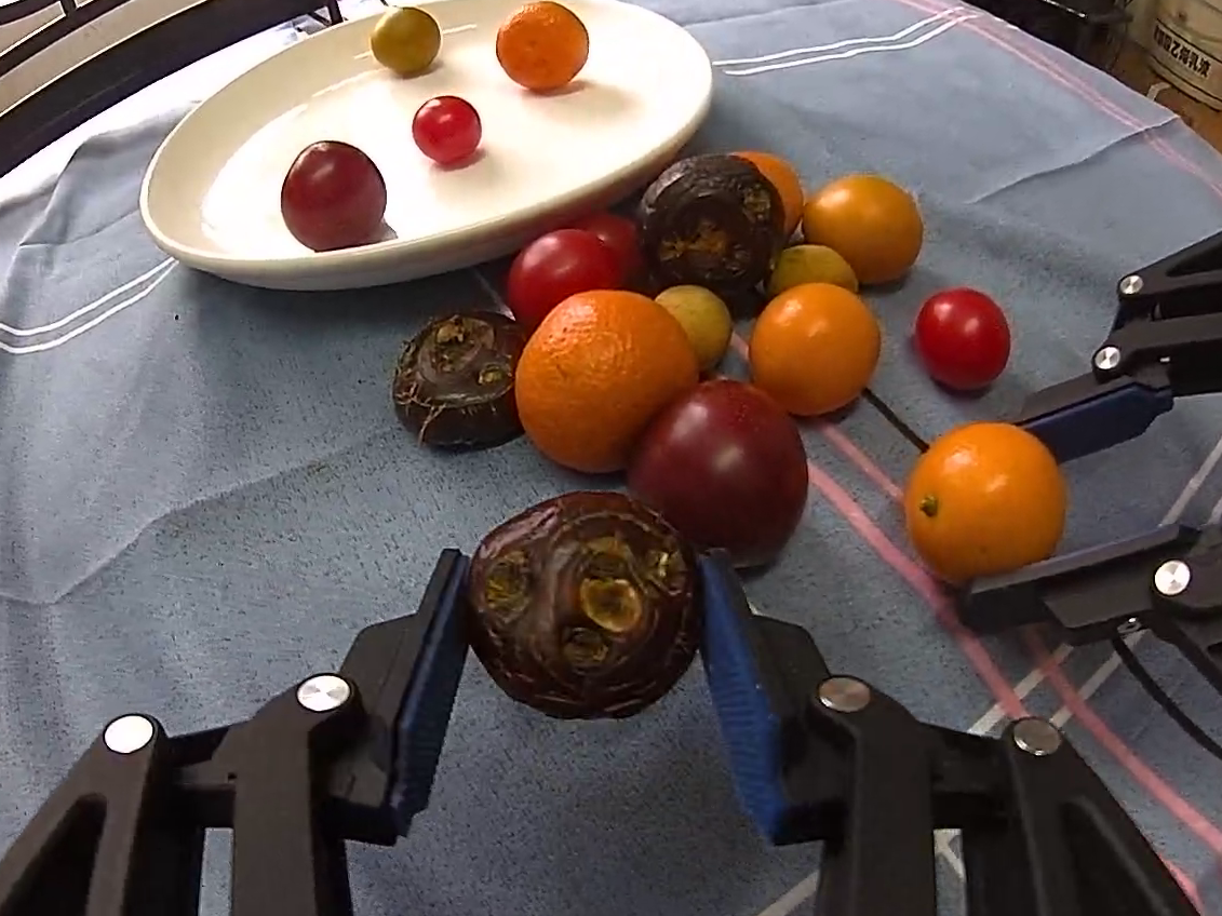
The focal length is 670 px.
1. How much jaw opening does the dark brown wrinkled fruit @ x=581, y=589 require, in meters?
Roughly 0.037 meters
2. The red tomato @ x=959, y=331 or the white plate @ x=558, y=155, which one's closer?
The red tomato
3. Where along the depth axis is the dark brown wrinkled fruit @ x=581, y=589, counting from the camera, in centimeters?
Roughly 10.5 centimeters
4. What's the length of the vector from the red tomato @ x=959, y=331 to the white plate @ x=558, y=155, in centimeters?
Roughly 17.1 centimeters
